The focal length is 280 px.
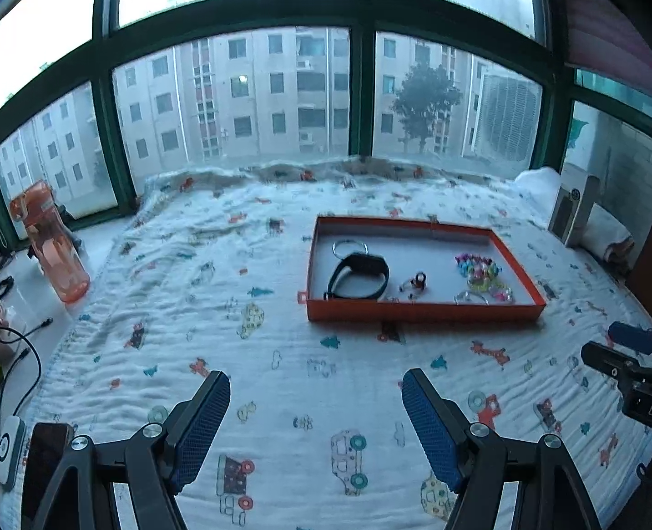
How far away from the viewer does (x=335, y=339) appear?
0.891ft

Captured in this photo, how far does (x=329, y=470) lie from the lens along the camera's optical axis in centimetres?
16.5

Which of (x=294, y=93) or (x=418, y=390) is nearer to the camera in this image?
(x=418, y=390)

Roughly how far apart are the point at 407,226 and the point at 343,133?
332 millimetres

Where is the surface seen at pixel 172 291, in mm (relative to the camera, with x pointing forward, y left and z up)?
(329, 203, -30)

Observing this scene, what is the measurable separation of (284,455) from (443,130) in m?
0.77

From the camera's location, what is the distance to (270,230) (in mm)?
448

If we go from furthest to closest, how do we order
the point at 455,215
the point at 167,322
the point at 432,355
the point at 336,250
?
1. the point at 455,215
2. the point at 336,250
3. the point at 167,322
4. the point at 432,355

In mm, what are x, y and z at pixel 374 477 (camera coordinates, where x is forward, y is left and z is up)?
(159, -38, -154)

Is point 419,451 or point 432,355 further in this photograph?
point 432,355

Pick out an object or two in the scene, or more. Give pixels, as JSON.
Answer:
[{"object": "orange water bottle", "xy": [53, 250]}]

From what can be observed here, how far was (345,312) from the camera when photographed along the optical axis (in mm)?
282

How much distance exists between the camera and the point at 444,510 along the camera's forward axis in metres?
0.13

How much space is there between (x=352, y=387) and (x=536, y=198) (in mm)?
732

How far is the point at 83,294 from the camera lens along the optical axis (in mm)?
336

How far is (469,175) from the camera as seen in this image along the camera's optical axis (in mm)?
676

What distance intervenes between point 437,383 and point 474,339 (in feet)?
0.25

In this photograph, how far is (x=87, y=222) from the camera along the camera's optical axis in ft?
1.89
